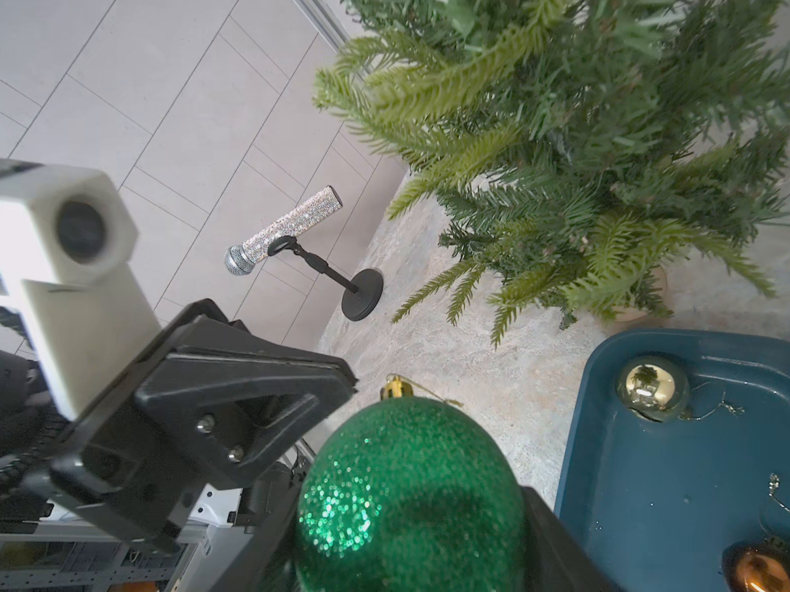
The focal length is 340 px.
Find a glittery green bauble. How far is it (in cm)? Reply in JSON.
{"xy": [410, 505], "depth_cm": 7.8}
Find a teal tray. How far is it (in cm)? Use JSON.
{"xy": [661, 494], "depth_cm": 31.0}
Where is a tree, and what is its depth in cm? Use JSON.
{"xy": [550, 103], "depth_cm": 14.6}
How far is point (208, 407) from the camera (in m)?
0.157
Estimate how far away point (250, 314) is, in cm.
75.5
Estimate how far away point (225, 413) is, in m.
0.165
